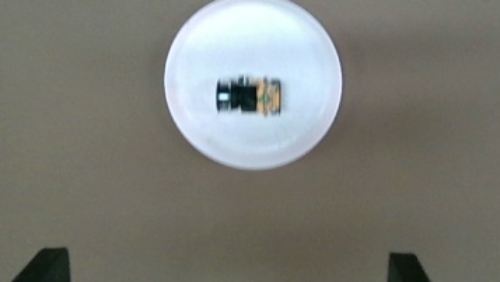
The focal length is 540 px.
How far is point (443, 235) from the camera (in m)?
0.60
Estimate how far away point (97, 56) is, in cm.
58.4
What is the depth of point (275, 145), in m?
0.59
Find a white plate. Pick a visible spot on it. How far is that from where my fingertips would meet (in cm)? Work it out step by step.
Where the fingertips would meet: pixel (233, 265), depth ≈ 16.4 cm
White plate: pixel (245, 34), depth ≈ 56.6 cm
Ahead = object depth - fingertip depth = 56.6 - 16.4 = 40.2 cm
Right of the fingertips ≈ -1.4 cm
Down from the fingertips ≈ -9.5 cm
Straight-line distance = sqrt(ahead^2 + right^2 + down^2) = sqrt(40.2^2 + (-1.4)^2 + (-9.5)^2) = 41.3 cm
